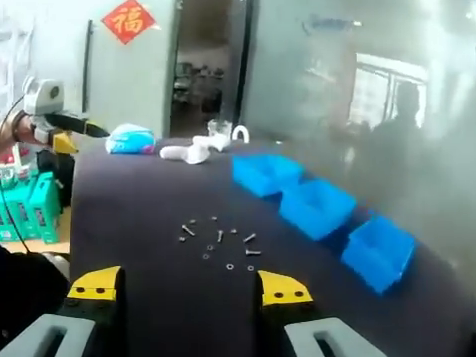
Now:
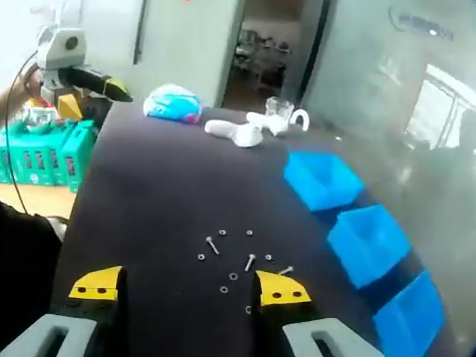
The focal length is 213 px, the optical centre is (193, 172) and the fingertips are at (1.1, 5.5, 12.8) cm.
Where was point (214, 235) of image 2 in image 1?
[187, 224]
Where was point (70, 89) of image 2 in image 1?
[59, 130]
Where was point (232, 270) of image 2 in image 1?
[208, 243]
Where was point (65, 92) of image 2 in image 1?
[58, 132]
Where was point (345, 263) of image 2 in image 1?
[300, 225]
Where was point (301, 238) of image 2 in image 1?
[257, 216]
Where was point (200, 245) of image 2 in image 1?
[178, 232]
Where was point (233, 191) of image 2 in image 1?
[194, 195]
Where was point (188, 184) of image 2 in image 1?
[158, 195]
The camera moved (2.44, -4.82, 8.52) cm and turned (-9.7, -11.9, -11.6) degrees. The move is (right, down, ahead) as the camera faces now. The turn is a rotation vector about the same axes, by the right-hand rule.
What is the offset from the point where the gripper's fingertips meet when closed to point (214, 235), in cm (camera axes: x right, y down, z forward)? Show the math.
In image 1: (187, 224)
Lens distortion: small
Corrected for the turn = (187, 224) rotated by (9.7, 11.9, 11.6) degrees = (224, 190)
Disparity in y = 190 - 235 = -45 px
Pixels from centre = 190 - 172 = 18 px
Depth = (focal length * move down - pixels from centre * move ahead) / disparity = (213 * (-4.82) - 18 * 8.52) / (-45) = (-1026.66 - 153.36) / (-45) = -1180.02 / (-45) = 26.2 cm
Right of the camera ≈ 2.6 cm
Down from the camera ≈ 8.1 cm
Offset = (right, down, depth) - fingertips = (2.6, 8.1, 26.2) - (1.1, 5.5, 12.8) = (1.5, 2.6, 13.4) cm
Would closing now pinch that exact spot? no
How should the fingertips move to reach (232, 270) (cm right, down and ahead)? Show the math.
In image 1: (208, 243)
Lens distortion: too large to triangulate
Depth by eye ≈ 22.4 cm
Right of the camera ≈ 4.5 cm
Down from the camera ≈ 11.3 cm
Offset = (right, down, depth) - fingertips = (4.5, 11.3, 22.4) - (1.1, 5.5, 12.8) = (3.4, 5.8, 9.6) cm
Would closing now pinch that exact spot? no
